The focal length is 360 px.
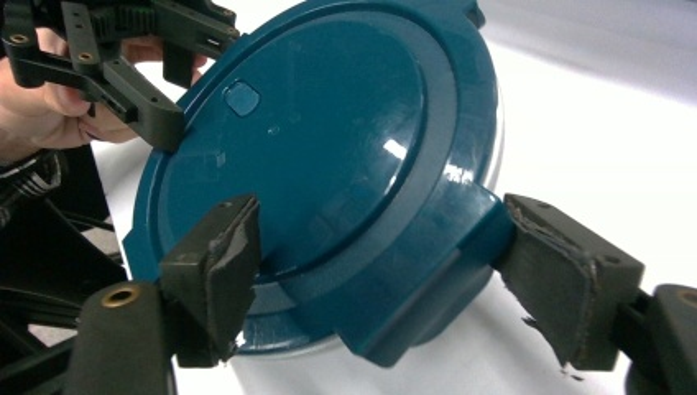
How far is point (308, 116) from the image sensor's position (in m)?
0.13

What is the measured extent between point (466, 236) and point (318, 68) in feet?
0.30

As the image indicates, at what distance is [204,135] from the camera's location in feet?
0.49

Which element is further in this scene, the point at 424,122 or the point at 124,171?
the point at 124,171

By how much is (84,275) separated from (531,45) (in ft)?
1.70

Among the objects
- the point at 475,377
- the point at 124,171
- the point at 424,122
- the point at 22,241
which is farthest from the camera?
the point at 22,241

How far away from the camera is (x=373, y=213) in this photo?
0.09 meters

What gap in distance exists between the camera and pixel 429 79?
110mm

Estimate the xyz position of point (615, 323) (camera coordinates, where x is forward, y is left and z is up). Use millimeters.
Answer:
(64, -48, -23)

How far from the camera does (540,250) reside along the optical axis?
7.4 centimetres

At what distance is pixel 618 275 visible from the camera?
0.202 feet

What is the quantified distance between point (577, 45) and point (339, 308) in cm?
16.9

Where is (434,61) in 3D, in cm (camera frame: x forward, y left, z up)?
(11.3, -2.8, 4.3)

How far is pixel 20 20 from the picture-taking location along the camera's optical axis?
0.15 meters

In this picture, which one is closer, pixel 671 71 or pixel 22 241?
pixel 671 71

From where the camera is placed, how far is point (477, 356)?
0.434 feet

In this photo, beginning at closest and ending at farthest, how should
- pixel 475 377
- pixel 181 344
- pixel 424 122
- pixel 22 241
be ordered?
pixel 181 344 < pixel 424 122 < pixel 475 377 < pixel 22 241

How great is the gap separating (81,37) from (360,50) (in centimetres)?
12.6

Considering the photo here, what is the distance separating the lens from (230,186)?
0.384 feet

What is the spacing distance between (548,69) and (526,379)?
0.447 ft

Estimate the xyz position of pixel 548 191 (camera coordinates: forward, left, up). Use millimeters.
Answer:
(146, -82, 2)

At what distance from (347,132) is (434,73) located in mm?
33

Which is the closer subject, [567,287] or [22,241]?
[567,287]
